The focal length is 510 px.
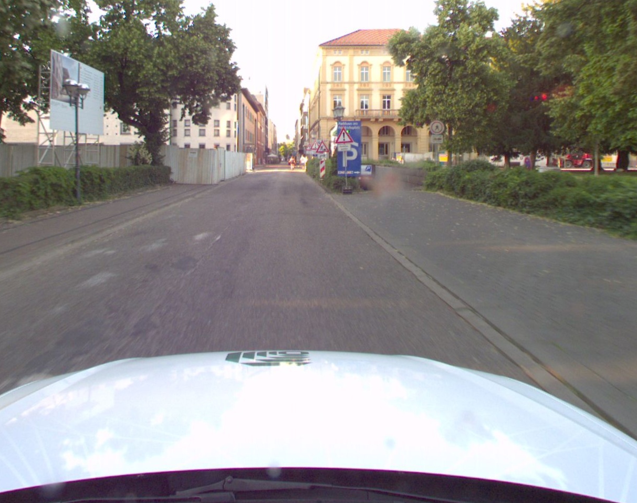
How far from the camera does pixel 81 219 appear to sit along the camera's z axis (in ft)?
39.1

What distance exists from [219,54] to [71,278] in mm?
19564

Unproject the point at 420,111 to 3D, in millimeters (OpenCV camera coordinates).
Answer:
(7016, -9609, 35208)

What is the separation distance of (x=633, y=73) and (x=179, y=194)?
16.9 meters

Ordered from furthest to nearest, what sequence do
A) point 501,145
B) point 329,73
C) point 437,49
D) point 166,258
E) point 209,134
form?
point 329,73, point 209,134, point 501,145, point 437,49, point 166,258

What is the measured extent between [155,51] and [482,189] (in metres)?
14.5

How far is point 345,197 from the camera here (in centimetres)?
2086

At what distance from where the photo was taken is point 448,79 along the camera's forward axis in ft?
112

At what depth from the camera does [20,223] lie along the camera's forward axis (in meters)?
10.7

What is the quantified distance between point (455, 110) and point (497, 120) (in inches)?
238

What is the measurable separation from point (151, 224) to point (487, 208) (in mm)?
9484

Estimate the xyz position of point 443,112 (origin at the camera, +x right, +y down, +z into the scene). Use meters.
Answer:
(8.06, -9.05, 33.41)

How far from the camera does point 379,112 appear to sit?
71053 mm

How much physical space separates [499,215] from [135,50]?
16168 millimetres

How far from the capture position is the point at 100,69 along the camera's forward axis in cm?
2097

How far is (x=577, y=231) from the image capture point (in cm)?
1082

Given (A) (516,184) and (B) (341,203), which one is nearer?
(A) (516,184)

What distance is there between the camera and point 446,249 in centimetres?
903

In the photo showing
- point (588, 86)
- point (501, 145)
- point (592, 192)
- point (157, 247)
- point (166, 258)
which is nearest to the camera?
point (166, 258)

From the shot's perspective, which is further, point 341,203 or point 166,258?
point 341,203

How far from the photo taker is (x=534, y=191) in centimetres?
1398

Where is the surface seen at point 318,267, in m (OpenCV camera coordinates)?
(-0.04, 0.20, 7.54)

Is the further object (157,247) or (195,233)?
(195,233)
